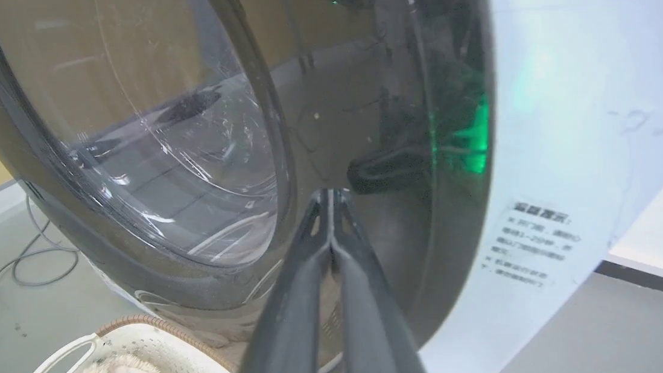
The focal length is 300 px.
**What's the camera's distance to the surface at 49,231? No need to be exact.**
724 millimetres

**What is the true 3D distance from the surface at 636,325 to the surface at 630,319? No need to be exact.**
14 millimetres

**Find the distance between the surface at 161,350 and the camera. No need to be exact.**
400 millimetres

**From where this photo was taken, how far away is the surface at 584,296? No need to be exact.**
655 millimetres

**When you look at this photo, can you tell me which of the two, the surface at 20,208 or the surface at 636,325, is positioned farther away from the camera that took it?**
The surface at 20,208

